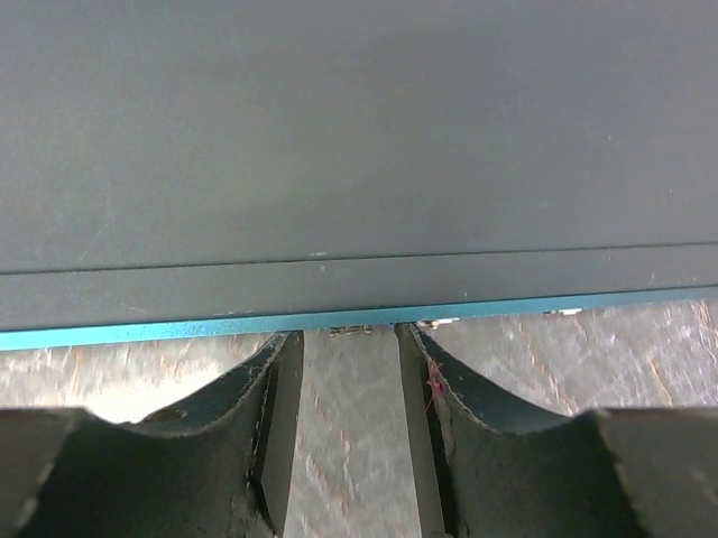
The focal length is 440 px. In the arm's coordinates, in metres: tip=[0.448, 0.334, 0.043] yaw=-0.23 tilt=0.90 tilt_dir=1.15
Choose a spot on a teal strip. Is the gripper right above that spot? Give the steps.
Teal strip: pixel (34, 339)
Spot straight below the gripper: (351, 331)
Offset right in the image ≈ -0.092 m
Offset up in the image ≈ 0.002 m
Image right, in the arm's axes = (cos(yaw), sin(yaw)) = (cos(-0.23), sin(-0.23)) = (0.974, -0.228)
Image up, in the arm's axes = (-sin(yaw), cos(yaw)) = (0.228, 0.974)
Move = offset right * image right + offset up * image up = -0.092 * (0.974, -0.228) + 0.002 * (0.228, 0.974) = (-0.089, 0.023) m
Goal = tip + move = (0.448, 0.334) + (-0.089, 0.023) = (0.359, 0.357) m
Distance to move = sqrt((-0.089)^2 + 0.023^2) = 0.092 m
Lined up (within 0.02 m)? 0.092 >= 0.02, so no
